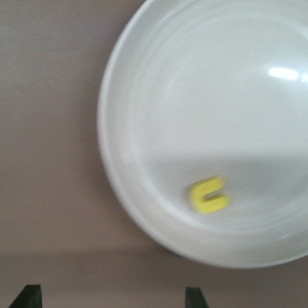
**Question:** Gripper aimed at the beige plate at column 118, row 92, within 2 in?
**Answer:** no

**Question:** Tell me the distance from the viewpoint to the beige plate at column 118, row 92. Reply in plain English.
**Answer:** Estimated at 8.0 in.

